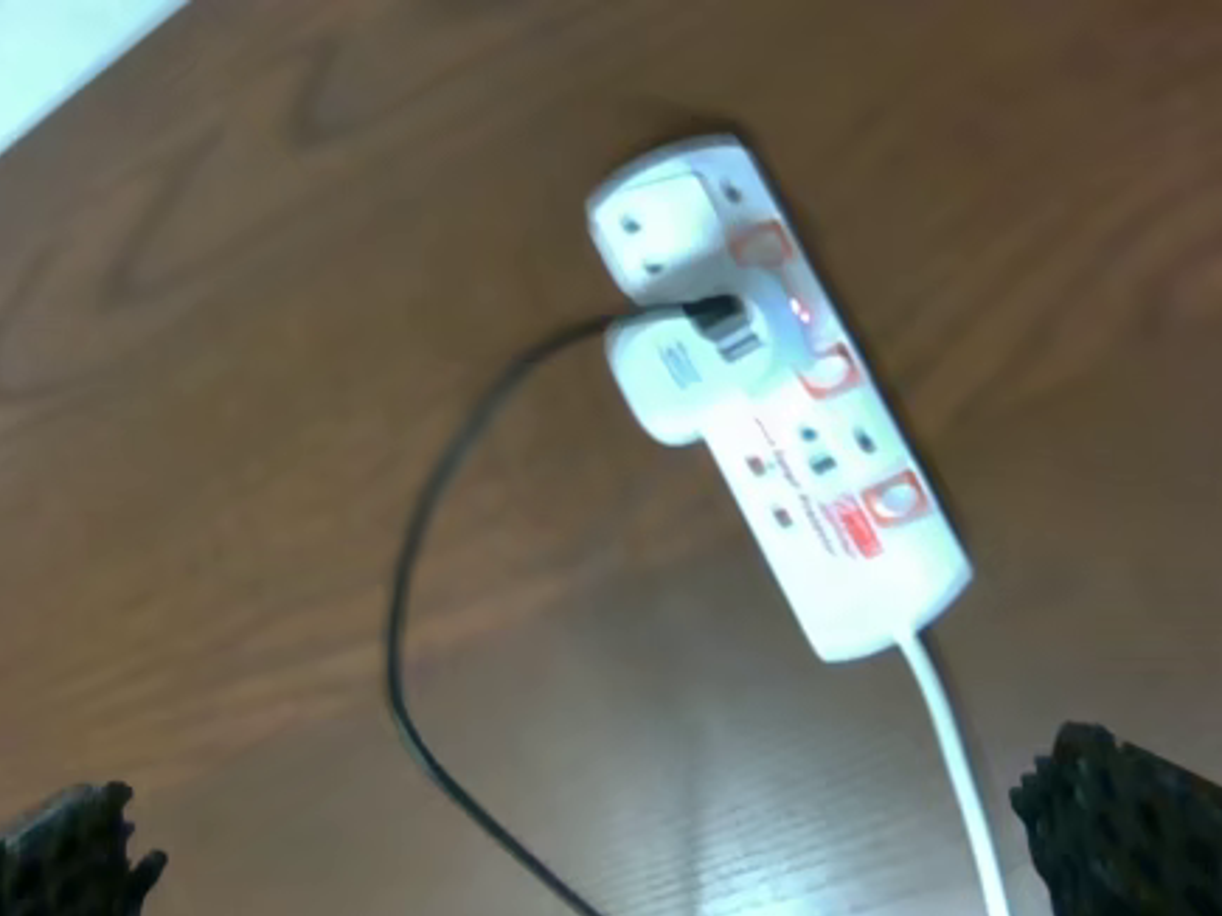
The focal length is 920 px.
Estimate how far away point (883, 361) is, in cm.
36.0
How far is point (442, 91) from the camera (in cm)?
41.1
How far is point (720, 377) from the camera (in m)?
0.324
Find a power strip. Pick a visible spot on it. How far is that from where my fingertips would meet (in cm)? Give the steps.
Where the fingertips would meet: at (545, 836), depth ~ 9.5 cm
Power strip: at (698, 240), depth ~ 35.2 cm
Forward = object depth - fingertip depth = 35.2 - 9.5 = 25.7 cm
Right of the fingertips ~ 5.8 cm
Down from the fingertips ~ -13.6 cm
Straight-line distance = sqrt(forward**2 + right**2 + down**2) = sqrt(25.7**2 + 5.8**2 + (-13.6)**2) = 29.6 cm
